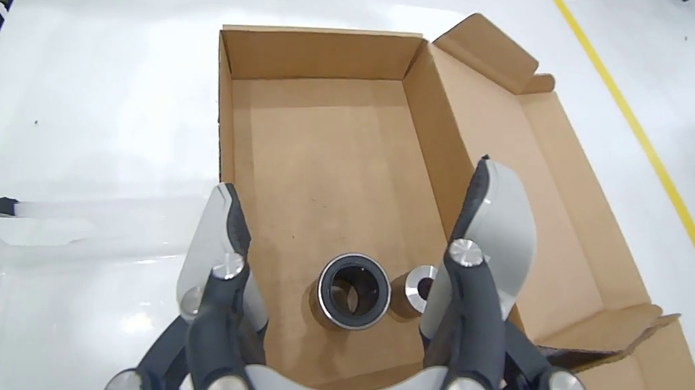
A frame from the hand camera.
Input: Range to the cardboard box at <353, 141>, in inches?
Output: 14.0 inches from the camera.
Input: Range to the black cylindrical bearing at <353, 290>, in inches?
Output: 10.5 inches from the camera.
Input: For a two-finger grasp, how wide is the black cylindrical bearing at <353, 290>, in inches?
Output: Close to 2.0 inches.
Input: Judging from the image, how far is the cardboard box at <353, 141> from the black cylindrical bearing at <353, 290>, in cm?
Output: About 16.0 centimetres, straight-line.
